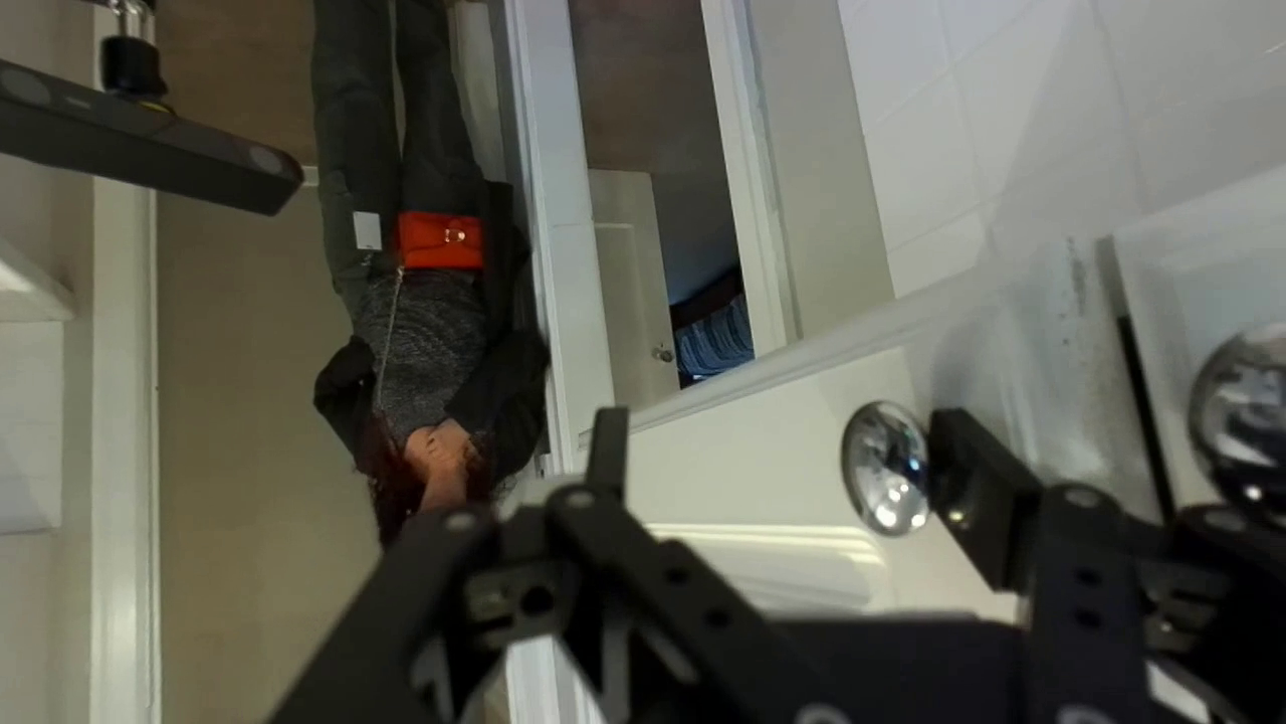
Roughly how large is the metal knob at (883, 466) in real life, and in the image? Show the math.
Physical size ≈ 3.2 cm
Opposite edges: (880, 400), (888, 536)
Apparent size = √((888 − 880)² + (536 − 400)²) = 136 px
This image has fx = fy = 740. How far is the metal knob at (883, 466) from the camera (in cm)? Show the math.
Depth = focal length × physical size ÷ apparent size = 740 × 3.2 ÷ 136 = 17.4 cm
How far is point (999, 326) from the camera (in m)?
0.17
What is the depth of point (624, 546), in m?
0.10
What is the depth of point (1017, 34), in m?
0.53
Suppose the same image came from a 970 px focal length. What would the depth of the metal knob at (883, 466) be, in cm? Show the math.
Depth = focal length × physical size ÷ apparent size = 970 × 3.2 ÷ 136 = 22.8 cm
